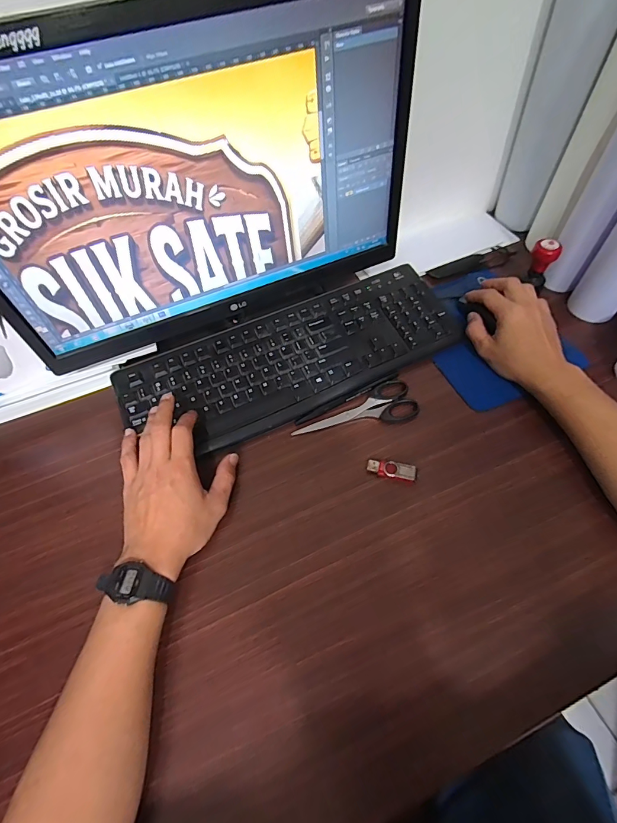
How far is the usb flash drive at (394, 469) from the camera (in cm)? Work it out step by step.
Opposite edges: (366, 466), (417, 474)
Physical size across the line of sight ≈ 5.6 cm
Size in the image = √((417 − 366)² + (474 − 466)²) = 52 px
Focal length ≈ 400 px
Depth = focal length × physical size / size in the image = 400 × 5.6 / 52 = 43.1 cm
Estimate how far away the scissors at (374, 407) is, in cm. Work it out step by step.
Opposite edges: (295, 430), (417, 415)
Physical size across the line of sight ≈ 14.7 cm
Size in the image = √((417 − 295)² + (430 − 415)²) = 123 px
Depth = focal length × physical size / size in the image = 400 × 14.7 / 123 = 47.8 cm
